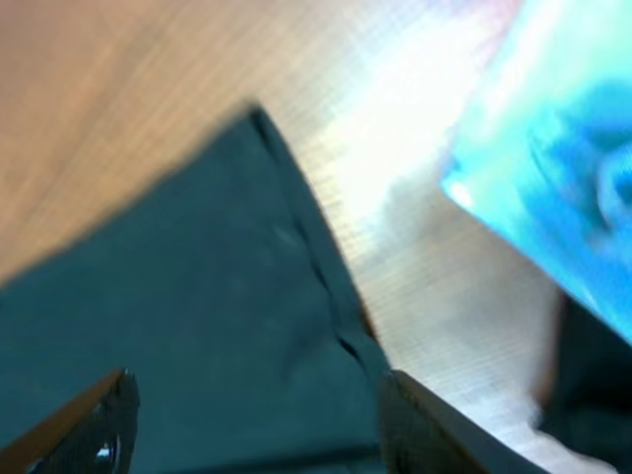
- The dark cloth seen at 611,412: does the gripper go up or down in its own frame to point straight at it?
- Down
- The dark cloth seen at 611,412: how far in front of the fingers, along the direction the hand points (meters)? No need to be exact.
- 0.06 meters
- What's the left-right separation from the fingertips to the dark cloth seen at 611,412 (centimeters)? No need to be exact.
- Right: 15 centimeters
